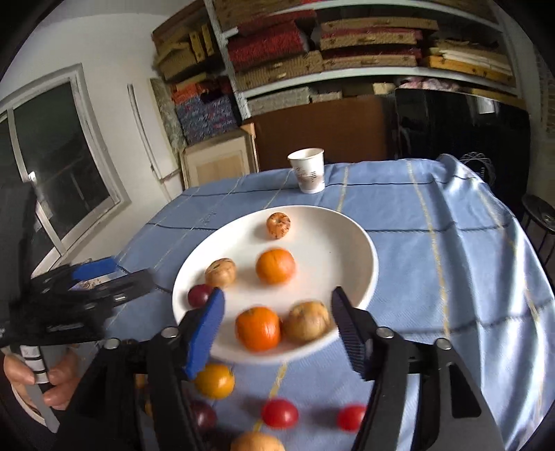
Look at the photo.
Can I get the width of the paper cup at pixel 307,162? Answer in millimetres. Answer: 61 millimetres.
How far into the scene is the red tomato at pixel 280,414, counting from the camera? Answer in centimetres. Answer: 12.3 centimetres.
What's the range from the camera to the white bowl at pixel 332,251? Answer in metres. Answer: 0.282 metres.
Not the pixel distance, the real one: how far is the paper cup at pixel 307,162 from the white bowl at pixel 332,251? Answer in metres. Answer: 0.205 metres.
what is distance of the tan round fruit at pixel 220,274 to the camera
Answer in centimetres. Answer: 25.0 centimetres.
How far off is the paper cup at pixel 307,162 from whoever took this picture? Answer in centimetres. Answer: 40.1 centimetres.
